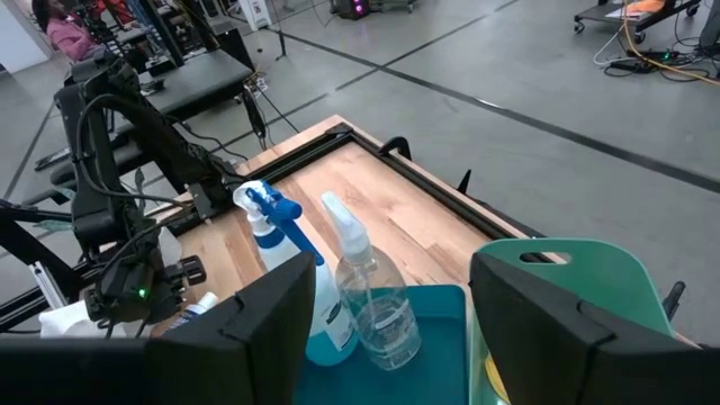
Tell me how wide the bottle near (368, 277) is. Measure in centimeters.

That'd be about 7.1 centimeters.

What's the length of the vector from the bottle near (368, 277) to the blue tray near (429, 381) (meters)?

~0.190 meters

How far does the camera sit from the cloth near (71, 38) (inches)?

Around 136.7 inches.

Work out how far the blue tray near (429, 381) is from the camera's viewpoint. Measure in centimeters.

It's roughly 48.0 centimeters from the lens.

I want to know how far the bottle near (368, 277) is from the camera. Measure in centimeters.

It's about 40.2 centimeters away.

